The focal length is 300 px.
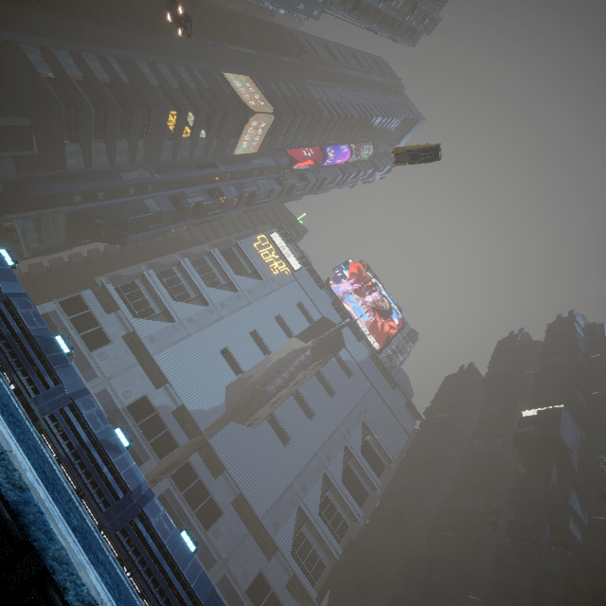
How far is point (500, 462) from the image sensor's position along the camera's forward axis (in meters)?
49.3

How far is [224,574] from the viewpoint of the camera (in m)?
35.0

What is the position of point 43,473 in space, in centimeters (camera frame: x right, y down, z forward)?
(-286, 188, 334)

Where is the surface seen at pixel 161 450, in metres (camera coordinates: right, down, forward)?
(-17.30, 17.99, 37.03)

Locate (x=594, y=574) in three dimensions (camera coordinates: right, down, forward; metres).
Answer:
(29.16, 27.17, 30.34)

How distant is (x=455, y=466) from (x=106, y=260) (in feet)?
248

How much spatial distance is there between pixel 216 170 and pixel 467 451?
67658 mm

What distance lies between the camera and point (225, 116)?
4616cm

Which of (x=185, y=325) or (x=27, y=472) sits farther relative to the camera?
(x=185, y=325)

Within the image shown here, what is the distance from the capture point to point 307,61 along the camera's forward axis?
2441 inches

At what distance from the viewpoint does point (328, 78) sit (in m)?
67.3

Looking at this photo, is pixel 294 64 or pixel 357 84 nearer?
pixel 294 64

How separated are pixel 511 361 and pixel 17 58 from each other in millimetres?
92708

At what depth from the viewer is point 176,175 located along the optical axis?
4662 centimetres

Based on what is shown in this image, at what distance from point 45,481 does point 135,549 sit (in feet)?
47.2

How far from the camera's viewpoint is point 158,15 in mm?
40250

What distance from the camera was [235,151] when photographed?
5428 cm

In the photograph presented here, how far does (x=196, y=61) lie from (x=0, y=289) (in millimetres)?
47257

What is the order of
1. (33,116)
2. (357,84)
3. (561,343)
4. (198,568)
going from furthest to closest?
(357,84) → (561,343) → (33,116) → (198,568)

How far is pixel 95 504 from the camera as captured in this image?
516 inches

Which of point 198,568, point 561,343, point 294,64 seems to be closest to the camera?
point 198,568

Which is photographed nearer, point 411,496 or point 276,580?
point 276,580

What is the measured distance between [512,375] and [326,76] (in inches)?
2996
